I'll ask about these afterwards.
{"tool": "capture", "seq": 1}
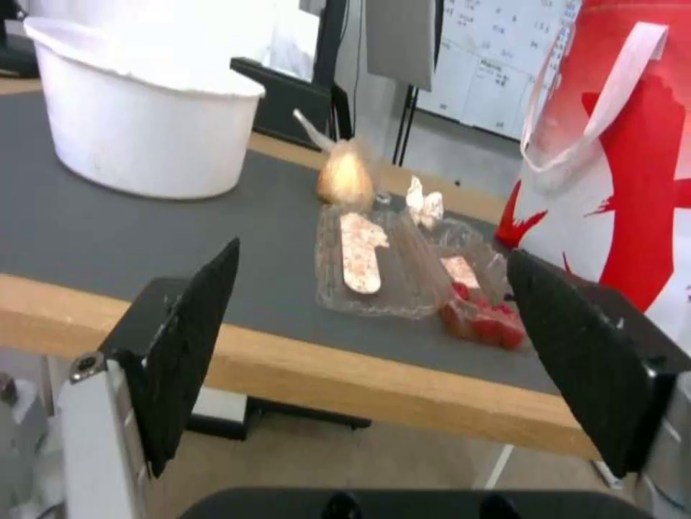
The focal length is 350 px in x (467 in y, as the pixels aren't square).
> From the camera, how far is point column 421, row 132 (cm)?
313.1 centimeters
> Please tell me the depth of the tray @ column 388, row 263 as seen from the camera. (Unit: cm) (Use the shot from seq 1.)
35.8 centimeters
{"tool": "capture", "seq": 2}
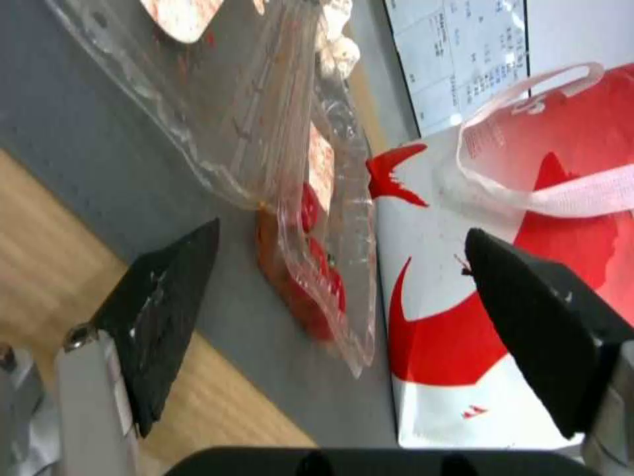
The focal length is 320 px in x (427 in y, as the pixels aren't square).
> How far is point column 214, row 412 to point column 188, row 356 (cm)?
1.8 centimeters
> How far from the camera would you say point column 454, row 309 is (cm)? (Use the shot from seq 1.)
29.3 centimeters
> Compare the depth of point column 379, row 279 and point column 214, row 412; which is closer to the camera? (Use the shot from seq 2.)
Point column 214, row 412
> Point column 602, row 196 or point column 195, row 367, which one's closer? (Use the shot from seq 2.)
Point column 195, row 367
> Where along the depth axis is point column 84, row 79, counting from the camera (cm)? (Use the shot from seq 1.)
28.0 centimeters
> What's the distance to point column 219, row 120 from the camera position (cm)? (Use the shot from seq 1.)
33.7 centimeters
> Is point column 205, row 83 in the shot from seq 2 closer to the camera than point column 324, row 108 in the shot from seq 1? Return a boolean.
True
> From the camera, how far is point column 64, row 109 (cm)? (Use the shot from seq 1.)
29.9 centimeters
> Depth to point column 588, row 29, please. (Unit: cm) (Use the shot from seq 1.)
38.2 centimeters
